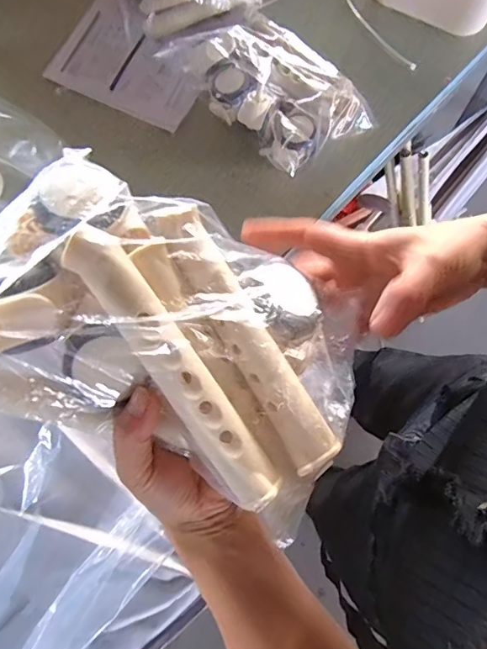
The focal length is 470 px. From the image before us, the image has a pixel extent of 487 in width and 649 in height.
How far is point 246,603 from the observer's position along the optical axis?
0.289m

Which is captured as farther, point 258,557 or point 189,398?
point 258,557

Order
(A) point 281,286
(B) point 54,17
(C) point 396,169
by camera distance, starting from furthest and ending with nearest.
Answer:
(C) point 396,169, (B) point 54,17, (A) point 281,286

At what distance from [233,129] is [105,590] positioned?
538 mm

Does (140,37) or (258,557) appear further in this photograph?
(140,37)

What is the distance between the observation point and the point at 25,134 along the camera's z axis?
0.613 meters

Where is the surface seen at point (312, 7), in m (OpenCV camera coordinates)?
(0.099, -0.449, 0.675)

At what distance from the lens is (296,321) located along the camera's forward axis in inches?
10.60

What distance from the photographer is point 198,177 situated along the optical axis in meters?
0.629

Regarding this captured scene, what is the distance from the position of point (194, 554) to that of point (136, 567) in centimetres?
10.7

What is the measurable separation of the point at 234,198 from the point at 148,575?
0.441 metres

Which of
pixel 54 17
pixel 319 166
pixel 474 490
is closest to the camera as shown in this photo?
pixel 474 490

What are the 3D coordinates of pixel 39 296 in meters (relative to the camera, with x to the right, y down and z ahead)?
(-0.105, -0.014, 0.250)

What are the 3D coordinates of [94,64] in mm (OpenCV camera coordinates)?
(-207, -363, 676)

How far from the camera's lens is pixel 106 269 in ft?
0.799

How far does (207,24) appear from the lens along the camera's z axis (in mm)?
678

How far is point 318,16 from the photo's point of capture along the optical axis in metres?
0.674

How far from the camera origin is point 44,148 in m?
0.615

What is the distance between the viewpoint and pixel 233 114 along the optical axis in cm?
60.4

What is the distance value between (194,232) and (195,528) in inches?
7.17

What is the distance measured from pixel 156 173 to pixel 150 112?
0.093 metres

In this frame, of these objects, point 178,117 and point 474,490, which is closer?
point 474,490

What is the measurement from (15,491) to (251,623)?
216mm
